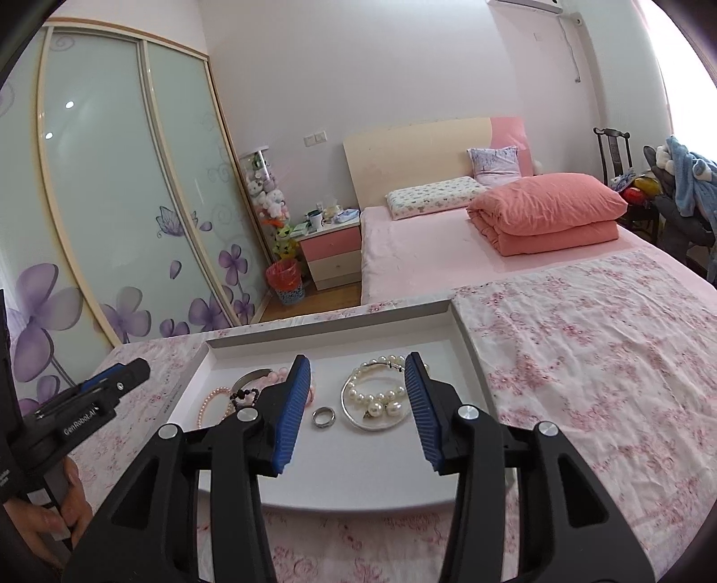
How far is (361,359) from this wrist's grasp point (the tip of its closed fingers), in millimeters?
166

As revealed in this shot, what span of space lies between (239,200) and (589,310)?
2253mm

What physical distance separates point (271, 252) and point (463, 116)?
199.8 cm

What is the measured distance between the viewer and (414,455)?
0.593 ft

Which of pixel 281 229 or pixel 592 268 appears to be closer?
pixel 592 268

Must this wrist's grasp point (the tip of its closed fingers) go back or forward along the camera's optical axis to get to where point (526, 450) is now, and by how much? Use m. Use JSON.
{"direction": "back", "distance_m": 0.070}

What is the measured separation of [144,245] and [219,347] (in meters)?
1.121

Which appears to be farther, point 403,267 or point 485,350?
point 403,267

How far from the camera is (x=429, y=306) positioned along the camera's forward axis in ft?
0.963

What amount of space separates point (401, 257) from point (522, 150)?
1562 mm

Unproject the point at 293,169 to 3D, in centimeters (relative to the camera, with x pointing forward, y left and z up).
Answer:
(201.9, 51.7, 96.9)

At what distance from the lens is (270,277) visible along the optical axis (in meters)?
1.973

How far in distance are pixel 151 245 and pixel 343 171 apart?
1.489 meters

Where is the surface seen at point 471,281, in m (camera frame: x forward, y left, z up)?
(0.925, -0.402, 0.033)

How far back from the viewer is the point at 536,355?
0.223 metres

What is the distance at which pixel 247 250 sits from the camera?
2003 mm

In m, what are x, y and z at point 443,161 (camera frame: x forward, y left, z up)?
(1.867, -0.647, 0.986)

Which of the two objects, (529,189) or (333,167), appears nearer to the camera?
(529,189)

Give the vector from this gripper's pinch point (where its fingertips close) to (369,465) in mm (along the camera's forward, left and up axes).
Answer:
(54, -8, -97)

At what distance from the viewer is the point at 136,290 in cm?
94.4

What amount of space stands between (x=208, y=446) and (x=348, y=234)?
1.878m

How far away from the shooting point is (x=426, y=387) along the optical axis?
0.090m

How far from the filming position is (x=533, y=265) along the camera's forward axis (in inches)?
35.33

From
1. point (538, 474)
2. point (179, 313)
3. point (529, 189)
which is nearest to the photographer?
point (538, 474)

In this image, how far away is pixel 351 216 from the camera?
1951 millimetres

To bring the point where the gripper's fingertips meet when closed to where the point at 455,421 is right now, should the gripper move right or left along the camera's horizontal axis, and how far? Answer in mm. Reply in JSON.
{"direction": "right", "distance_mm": 28}

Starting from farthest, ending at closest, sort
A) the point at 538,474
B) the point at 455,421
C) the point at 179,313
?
the point at 179,313, the point at 455,421, the point at 538,474
